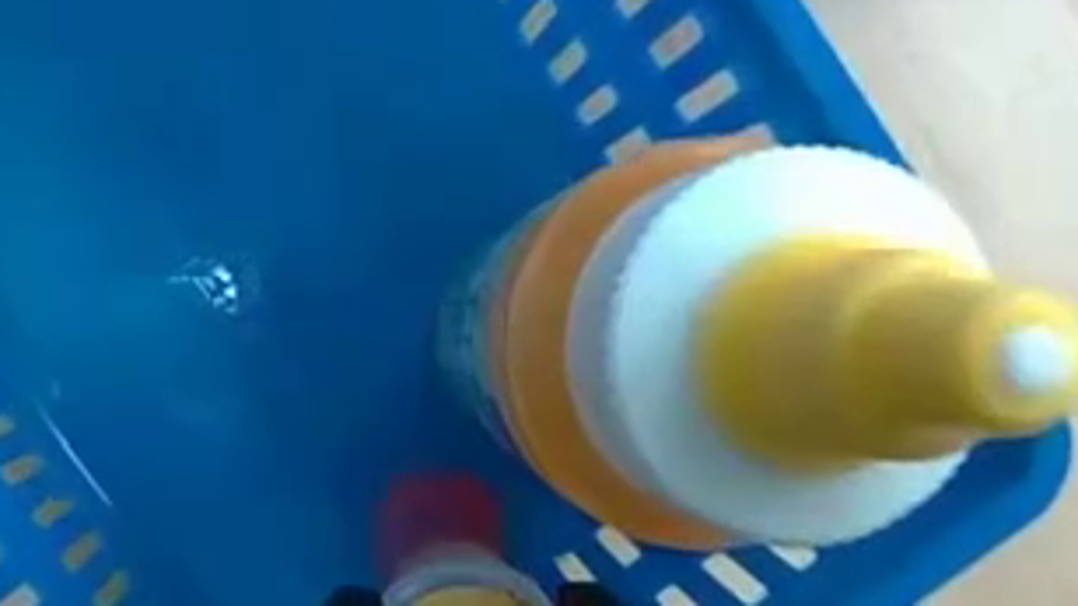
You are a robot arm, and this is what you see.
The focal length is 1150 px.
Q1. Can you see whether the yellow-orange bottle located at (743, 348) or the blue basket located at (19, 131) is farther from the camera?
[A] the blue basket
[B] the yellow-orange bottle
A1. A

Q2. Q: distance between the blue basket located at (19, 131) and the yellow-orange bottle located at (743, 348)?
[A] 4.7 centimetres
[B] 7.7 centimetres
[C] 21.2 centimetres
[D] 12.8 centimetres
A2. D

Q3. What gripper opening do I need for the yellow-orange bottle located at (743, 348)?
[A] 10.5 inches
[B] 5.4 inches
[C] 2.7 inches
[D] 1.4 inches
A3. D

